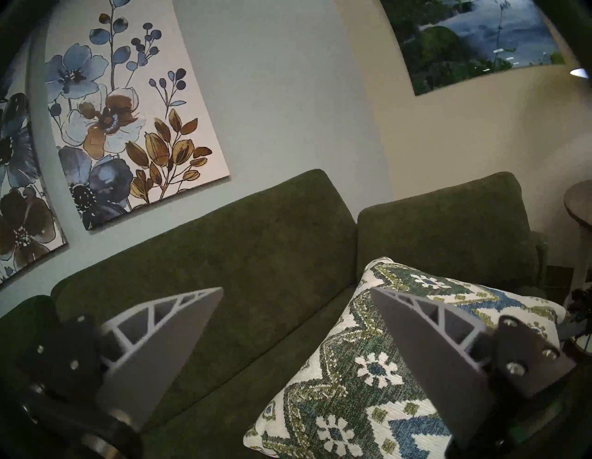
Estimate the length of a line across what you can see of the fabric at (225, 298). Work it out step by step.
Physical span: about 43.6 cm
Opposite edges: (180, 225), (261, 355)
Span in pixels = sqrt((261 - 180)^2 + (355 - 225)^2) = 153 px
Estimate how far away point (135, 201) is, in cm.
80.0
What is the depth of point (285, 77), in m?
1.146
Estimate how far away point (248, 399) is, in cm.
48.1
